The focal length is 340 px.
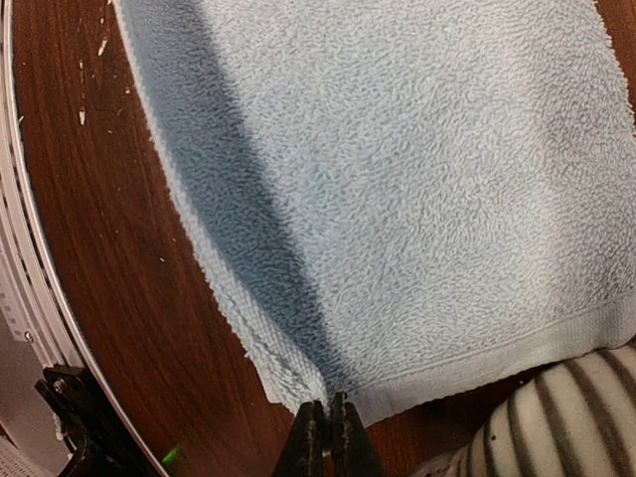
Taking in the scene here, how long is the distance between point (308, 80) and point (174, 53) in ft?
0.150

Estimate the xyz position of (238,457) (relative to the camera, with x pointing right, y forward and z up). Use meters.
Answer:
(-0.047, 0.156, -0.123)

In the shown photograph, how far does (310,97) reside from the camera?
3.32 inches

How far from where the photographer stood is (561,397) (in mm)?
79

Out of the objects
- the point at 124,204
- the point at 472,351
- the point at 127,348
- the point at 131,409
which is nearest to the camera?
the point at 472,351

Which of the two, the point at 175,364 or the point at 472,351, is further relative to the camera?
the point at 175,364

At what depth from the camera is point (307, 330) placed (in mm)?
103

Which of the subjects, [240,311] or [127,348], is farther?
[127,348]

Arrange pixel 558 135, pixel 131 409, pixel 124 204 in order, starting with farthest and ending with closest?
pixel 131 409
pixel 124 204
pixel 558 135

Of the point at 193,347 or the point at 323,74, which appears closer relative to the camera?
the point at 323,74

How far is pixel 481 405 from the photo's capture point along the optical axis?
0.357 feet

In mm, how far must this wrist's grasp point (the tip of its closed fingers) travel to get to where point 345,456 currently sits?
29

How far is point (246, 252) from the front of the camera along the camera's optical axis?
101 millimetres

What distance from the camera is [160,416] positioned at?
163 mm

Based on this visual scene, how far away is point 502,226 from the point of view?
81 millimetres

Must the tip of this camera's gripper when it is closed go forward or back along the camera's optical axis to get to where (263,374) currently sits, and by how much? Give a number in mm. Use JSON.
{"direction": "forward", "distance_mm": 21}

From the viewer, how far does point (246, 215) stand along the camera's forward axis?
0.321 feet

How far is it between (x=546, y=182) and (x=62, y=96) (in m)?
0.199

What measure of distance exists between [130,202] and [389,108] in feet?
0.350

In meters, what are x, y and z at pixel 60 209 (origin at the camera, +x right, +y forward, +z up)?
(-0.137, 0.138, 0.014)

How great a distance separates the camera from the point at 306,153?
0.089 meters

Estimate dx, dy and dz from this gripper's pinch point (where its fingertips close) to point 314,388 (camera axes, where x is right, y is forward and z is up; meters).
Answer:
(-0.004, 0.012, 0.005)

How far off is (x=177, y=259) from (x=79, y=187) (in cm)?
6.7

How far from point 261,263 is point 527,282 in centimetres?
7.8

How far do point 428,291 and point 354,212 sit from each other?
0.031 metres

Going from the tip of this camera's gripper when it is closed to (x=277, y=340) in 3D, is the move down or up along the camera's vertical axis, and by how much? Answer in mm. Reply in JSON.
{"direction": "up", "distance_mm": 21}

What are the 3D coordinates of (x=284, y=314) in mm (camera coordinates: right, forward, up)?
(-12, 104, -24)
